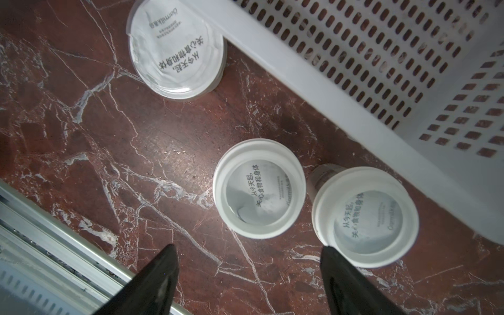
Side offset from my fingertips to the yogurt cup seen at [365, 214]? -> Right 9.2 cm.
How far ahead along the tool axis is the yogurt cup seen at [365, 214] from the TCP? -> 4.3 cm.
